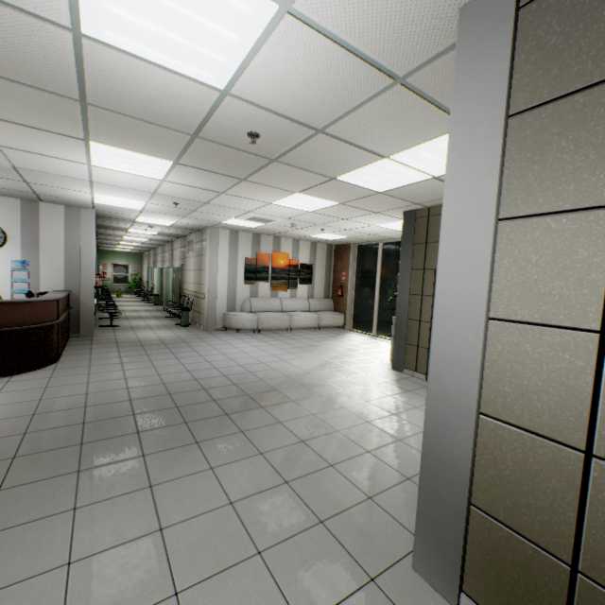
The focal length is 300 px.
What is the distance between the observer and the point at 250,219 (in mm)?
7656

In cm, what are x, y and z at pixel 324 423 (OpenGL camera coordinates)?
(28, -151, -379)

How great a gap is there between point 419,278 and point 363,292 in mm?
5216

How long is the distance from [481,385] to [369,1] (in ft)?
7.07

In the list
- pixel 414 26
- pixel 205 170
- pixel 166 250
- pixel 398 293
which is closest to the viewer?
pixel 414 26

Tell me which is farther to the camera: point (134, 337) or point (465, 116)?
point (134, 337)

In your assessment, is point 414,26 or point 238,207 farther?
point 238,207

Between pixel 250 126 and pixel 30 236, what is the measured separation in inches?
283

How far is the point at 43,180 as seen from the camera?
5.38 meters

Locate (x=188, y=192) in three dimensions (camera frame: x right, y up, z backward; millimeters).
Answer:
(-2128, 2058, -5652)

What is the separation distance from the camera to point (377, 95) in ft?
8.14

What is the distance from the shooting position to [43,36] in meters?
2.03

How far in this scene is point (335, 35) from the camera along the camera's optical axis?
191 centimetres

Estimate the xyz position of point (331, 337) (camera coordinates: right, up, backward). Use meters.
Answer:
(0.92, -1.14, -9.70)

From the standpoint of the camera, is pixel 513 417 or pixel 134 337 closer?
pixel 513 417

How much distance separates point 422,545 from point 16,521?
2699 millimetres

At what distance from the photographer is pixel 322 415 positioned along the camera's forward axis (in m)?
4.00

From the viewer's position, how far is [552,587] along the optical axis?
4.37ft

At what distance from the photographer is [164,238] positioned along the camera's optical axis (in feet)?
43.7

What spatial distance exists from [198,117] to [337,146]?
149 centimetres

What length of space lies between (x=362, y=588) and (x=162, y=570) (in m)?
1.18

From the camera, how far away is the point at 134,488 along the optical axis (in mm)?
2457

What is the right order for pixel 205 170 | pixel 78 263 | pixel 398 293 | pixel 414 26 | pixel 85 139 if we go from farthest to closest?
pixel 78 263
pixel 398 293
pixel 205 170
pixel 85 139
pixel 414 26
